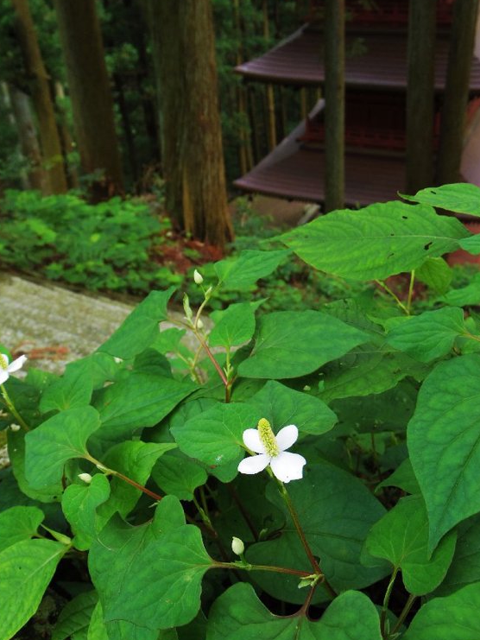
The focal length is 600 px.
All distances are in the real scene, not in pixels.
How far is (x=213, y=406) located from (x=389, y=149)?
9.68 meters

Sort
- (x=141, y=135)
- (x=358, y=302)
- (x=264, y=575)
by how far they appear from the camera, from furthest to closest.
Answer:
1. (x=141, y=135)
2. (x=358, y=302)
3. (x=264, y=575)

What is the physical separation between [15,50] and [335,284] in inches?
224

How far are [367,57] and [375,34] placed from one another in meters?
0.69

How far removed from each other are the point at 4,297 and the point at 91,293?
1074 millimetres

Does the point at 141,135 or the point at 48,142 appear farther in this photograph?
the point at 141,135

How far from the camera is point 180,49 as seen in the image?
5607 millimetres

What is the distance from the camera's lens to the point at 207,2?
18.4 feet

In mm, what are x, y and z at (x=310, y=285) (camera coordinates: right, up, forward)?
(723, 359, 6147)

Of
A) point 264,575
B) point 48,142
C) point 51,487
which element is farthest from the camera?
point 48,142

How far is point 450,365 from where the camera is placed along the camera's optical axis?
64 centimetres

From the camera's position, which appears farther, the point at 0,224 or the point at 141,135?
the point at 141,135

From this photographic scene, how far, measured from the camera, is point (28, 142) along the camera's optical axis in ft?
32.1

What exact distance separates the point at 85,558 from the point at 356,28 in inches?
401

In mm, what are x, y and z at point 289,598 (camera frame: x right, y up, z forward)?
(54, -302, 676)

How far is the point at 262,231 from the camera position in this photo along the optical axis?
23.7ft

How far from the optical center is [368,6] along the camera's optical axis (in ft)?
30.2

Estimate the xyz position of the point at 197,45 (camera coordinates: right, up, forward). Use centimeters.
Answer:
(-41, 263, 560)

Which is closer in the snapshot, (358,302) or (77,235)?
(358,302)

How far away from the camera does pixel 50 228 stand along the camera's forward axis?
16.5 feet

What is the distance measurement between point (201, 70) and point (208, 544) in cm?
562

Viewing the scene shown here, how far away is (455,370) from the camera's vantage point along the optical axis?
2.07 feet

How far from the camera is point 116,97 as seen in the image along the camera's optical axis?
659 inches
